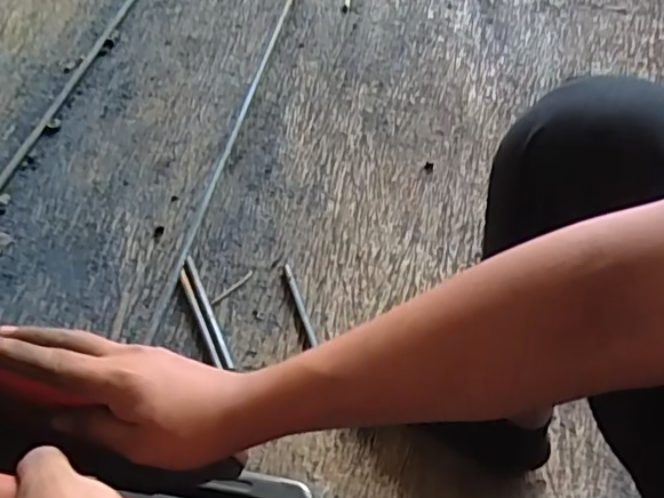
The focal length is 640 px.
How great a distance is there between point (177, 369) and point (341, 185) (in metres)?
0.60

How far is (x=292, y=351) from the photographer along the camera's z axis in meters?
0.83

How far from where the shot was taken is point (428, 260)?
886 millimetres

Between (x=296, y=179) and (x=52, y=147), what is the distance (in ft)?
1.32

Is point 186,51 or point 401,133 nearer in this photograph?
point 401,133

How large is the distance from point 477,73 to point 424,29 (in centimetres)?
13.6

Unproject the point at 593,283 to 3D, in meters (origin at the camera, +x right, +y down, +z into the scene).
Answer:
(0.116, 0.015, 0.279)

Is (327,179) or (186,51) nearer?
(327,179)

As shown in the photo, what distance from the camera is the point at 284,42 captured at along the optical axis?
114.4 centimetres

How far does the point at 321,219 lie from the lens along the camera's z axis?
0.93 metres

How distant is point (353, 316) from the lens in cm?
84.3

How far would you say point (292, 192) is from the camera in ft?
3.16

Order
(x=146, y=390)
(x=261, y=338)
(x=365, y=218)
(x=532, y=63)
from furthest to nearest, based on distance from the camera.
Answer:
1. (x=532, y=63)
2. (x=365, y=218)
3. (x=261, y=338)
4. (x=146, y=390)

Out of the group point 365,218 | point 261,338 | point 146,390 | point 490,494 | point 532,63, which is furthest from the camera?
point 532,63

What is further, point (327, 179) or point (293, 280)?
point (327, 179)

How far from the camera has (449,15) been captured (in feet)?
3.80

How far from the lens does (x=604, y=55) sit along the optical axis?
108.0cm

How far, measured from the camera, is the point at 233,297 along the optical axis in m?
0.87

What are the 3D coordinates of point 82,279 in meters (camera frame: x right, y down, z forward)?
(-0.344, 0.043, 0.910)

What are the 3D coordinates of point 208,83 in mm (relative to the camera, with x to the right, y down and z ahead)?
(-205, -275, 1110)

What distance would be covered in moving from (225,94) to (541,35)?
546 mm

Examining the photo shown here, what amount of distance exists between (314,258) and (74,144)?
44.9 cm

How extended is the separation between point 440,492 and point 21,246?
2.225ft
